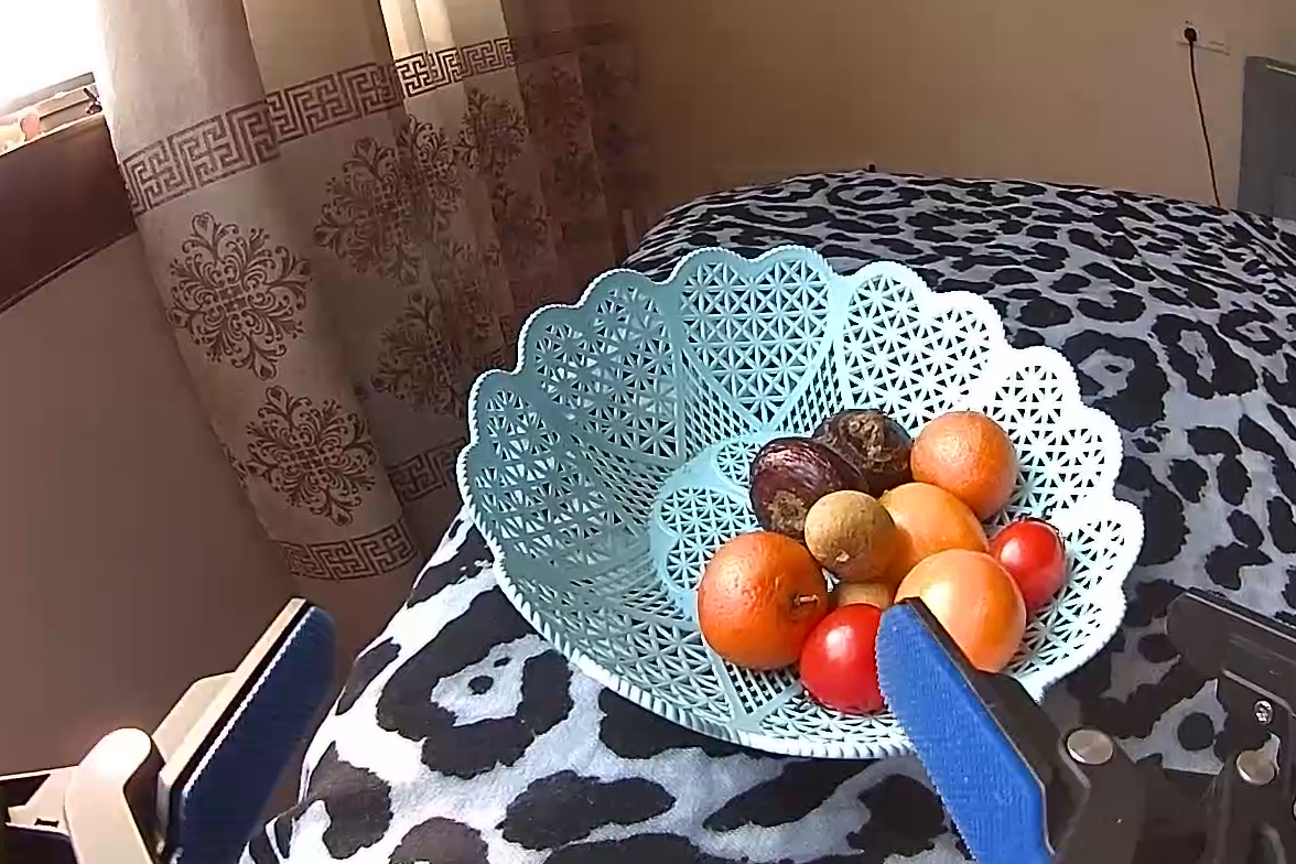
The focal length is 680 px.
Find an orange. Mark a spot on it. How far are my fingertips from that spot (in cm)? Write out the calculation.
Where the fingertips would meet: pixel (599, 594), depth: about 13.1 cm
Orange: pixel (763, 587), depth: about 17.4 cm
Ahead = object depth - fingertip depth = 17.4 - 13.1 = 4.3 cm
Right of the fingertips: about 4.3 cm
Down from the fingertips: about 1.1 cm
Distance = sqrt(ahead^2 + right^2 + down^2) = sqrt(4.3^2 + 4.3^2 + 1.1^2) = 6.2 cm
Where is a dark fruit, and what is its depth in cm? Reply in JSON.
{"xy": [794, 473], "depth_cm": 20.6}
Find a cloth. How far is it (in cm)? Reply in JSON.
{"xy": [511, 861], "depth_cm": 13.8}
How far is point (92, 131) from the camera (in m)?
0.412
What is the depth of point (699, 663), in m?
0.188
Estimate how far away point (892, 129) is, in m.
1.468
